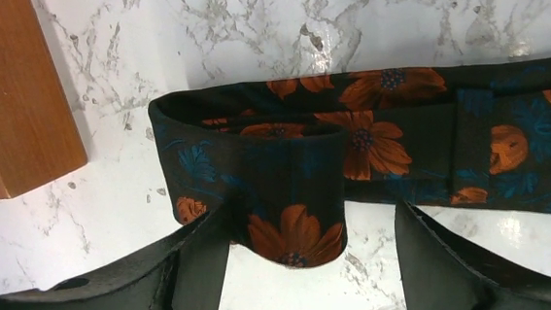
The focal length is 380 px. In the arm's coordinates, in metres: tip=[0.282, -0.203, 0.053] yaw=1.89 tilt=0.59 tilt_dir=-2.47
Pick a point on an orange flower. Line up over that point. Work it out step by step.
Orange flower: at (294, 246)
Spot straight below the gripper: (312, 212)
Error right in the image ≈ -0.003 m
Error up in the image ≈ -0.008 m
Image right, in the arm's axes = (cos(yaw), sin(yaw)) = (cos(1.89), sin(1.89)) = (-0.314, 0.949)
Image up, in the arm's axes = (-sin(yaw), cos(yaw)) = (-0.949, -0.314)
Move = error right * image right + error up * image up = -0.003 * (-0.314, 0.949) + (-0.008) * (-0.949, -0.314) = (0.009, 0.000) m
New position = tip + move = (0.282, -0.203) + (0.009, 0.000) = (0.291, -0.203) m
Distance to move = sqrt(0.009^2 + 0.000^2) = 0.009 m
Lined up already (within 0.02 m)? 0.009 < 0.02, so yes
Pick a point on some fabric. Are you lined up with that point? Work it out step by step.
Fabric: at (515, 136)
Spot straight below the gripper: (312, 212)
Error right in the image ≈ 0.076 m
Error up in the image ≈ 0.028 m
Image right, in the arm's axes = (cos(yaw), sin(yaw)) = (cos(1.89), sin(1.89)) = (-0.314, 0.949)
Image up, in the arm's axes = (-sin(yaw), cos(yaw)) = (-0.949, -0.314)
Move = error right * image right + error up * image up = 0.076 * (-0.314, 0.949) + 0.028 * (-0.949, -0.314) = (-0.050, 0.063) m
New position = tip + move = (0.282, -0.203) + (-0.050, 0.063) = (0.232, -0.140) m
Distance to move = sqrt((-0.050)^2 + 0.063^2) = 0.080 m
Lined up (within 0.02 m)? 0.080 >= 0.02, so no
